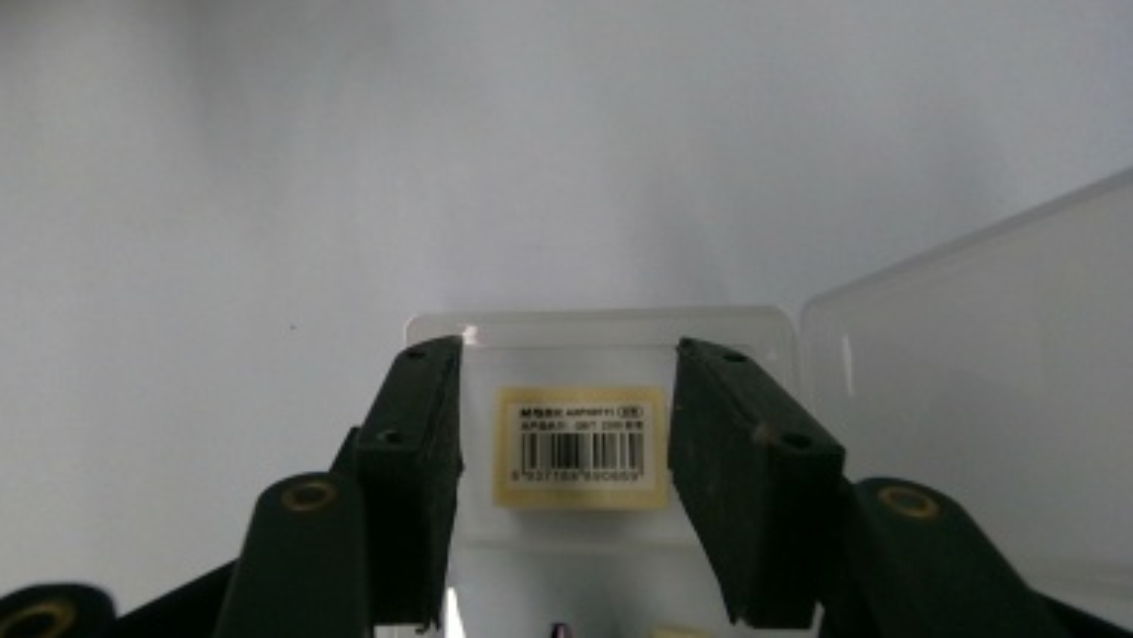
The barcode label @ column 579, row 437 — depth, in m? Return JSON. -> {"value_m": 0.121}
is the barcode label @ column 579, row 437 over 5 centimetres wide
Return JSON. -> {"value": false}
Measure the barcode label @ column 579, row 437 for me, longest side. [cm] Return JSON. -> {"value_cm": 3.0}
